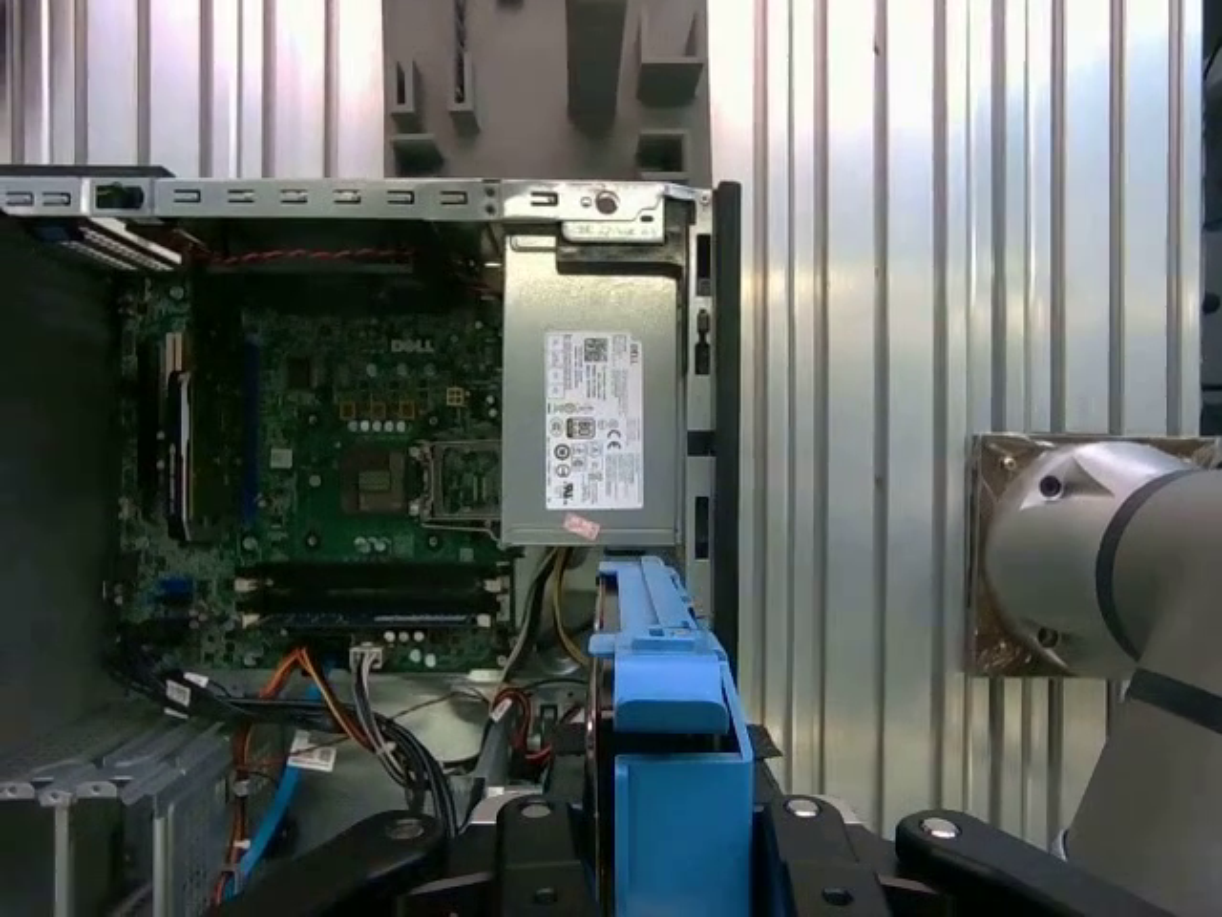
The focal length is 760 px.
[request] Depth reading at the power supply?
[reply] Approx. 13.1 inches
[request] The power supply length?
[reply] Approx. 4.6 inches
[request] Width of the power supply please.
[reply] Approx. 3.1 inches
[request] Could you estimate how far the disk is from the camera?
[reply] Approx. 4.7 inches
